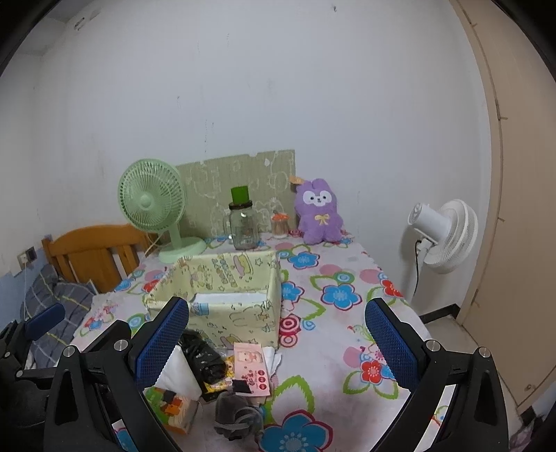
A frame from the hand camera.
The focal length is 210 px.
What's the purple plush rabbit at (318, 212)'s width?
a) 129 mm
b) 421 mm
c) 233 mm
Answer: a) 129 mm
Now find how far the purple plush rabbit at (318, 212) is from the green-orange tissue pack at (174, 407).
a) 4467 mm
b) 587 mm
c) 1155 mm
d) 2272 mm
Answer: b) 587 mm
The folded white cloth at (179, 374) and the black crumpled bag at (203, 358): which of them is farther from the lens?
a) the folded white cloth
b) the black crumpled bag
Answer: b) the black crumpled bag
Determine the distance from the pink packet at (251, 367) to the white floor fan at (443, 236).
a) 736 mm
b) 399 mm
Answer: a) 736 mm
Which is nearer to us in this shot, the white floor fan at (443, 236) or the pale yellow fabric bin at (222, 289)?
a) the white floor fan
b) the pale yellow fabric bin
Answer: b) the pale yellow fabric bin
